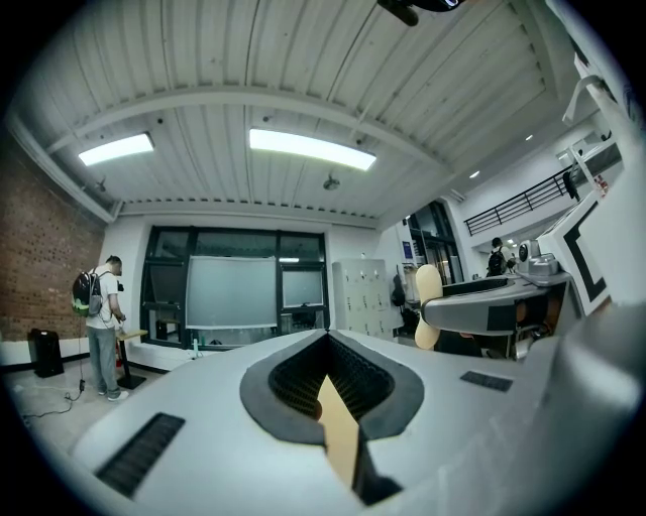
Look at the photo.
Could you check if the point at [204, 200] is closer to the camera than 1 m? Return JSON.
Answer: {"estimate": false}
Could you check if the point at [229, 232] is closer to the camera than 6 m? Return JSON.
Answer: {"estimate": true}
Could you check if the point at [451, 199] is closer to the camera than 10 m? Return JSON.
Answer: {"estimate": true}
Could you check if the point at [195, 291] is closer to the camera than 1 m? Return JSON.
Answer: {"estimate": false}
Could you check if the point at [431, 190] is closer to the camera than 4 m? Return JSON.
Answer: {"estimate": true}
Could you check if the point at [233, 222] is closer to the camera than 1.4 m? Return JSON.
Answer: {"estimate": false}
